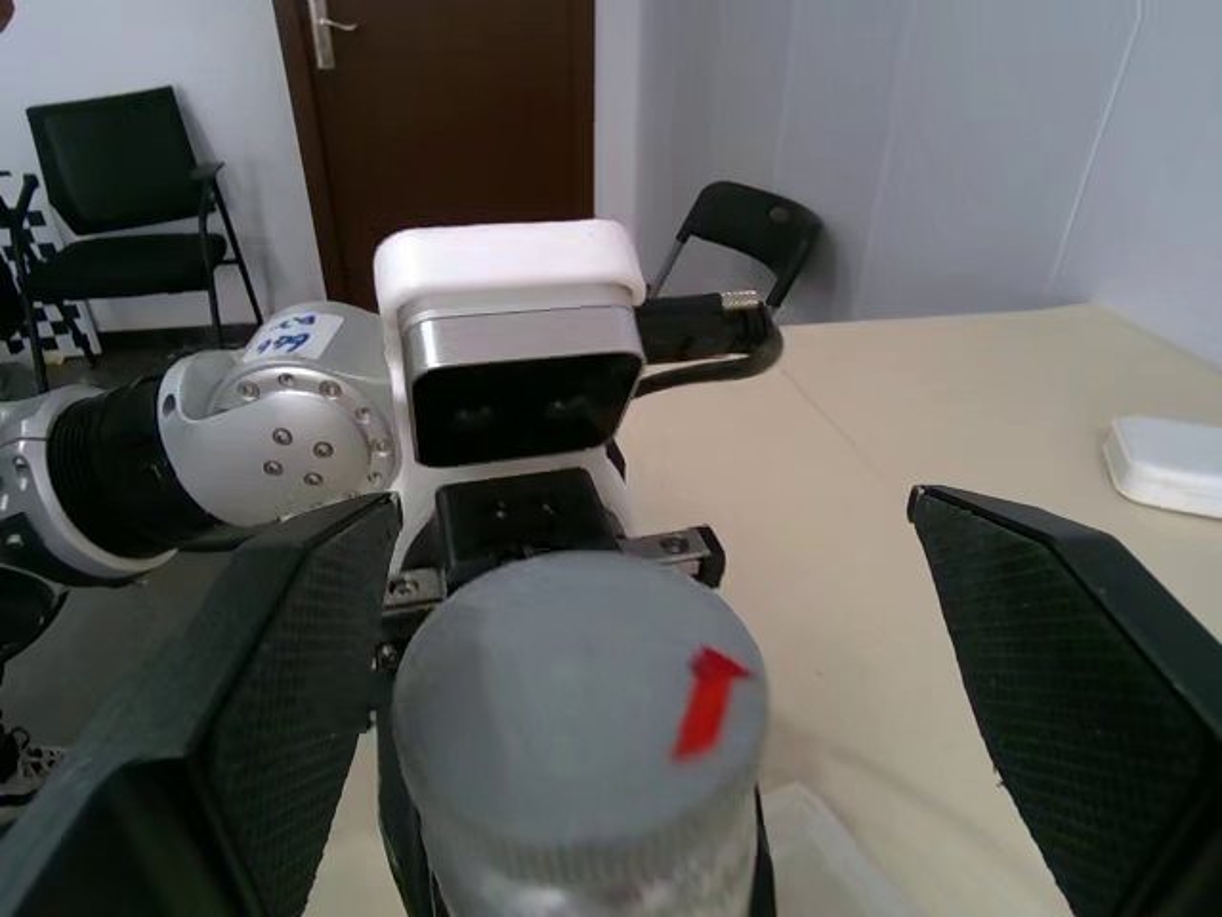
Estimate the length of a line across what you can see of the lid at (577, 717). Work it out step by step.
True size ≈ 4.3 cm
Edges: (394, 717), (764, 717)
Size in the image = 764 - 394 = 370 px
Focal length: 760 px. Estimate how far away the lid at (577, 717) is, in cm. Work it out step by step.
Distance from the camera = focal length · true size / size in the image = 760 · 4.3 / 370 = 8.8 cm
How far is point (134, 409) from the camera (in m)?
0.232
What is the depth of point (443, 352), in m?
0.120
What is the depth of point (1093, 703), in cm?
6.7
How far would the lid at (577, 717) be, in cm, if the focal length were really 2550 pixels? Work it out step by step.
Distance from the camera = focal length · true size / size in the image = 2550 · 4.3 / 370 = 29.6 cm
